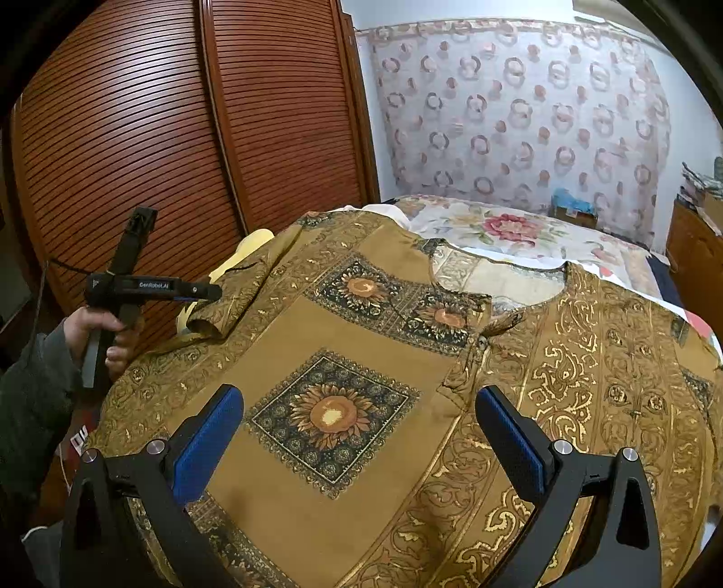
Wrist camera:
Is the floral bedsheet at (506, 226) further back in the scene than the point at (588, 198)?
no

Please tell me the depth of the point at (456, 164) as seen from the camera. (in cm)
177.2cm or so.

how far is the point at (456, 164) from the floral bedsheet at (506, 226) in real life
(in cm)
Best guess: 99.8cm.

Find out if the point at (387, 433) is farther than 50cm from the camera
no

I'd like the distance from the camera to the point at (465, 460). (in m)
Somewhere near 0.164m.

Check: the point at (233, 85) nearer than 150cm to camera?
yes

